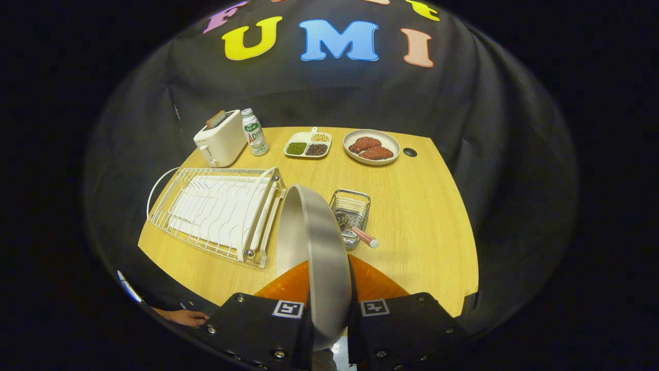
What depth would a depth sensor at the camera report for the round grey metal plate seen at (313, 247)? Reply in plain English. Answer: The round grey metal plate seen at (313, 247) appears at a camera distance of 0.092 metres.
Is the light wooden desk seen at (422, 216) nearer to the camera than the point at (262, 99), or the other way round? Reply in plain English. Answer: Looking at the point at (262, 99) and the light wooden desk seen at (422, 216), the camera sits closer to the light wooden desk seen at (422, 216).
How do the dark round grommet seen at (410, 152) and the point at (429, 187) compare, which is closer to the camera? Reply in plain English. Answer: Comparing the dark round grommet seen at (410, 152) and the point at (429, 187), the smaller distance from the camera belongs to the point at (429, 187).
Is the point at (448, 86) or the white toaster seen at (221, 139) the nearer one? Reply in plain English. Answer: Between the point at (448, 86) and the white toaster seen at (221, 139), the lens is nearest to the white toaster seen at (221, 139).
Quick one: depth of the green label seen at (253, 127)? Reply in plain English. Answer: From the viewpoint of this photo, the green label seen at (253, 127) is 0.450 metres away.
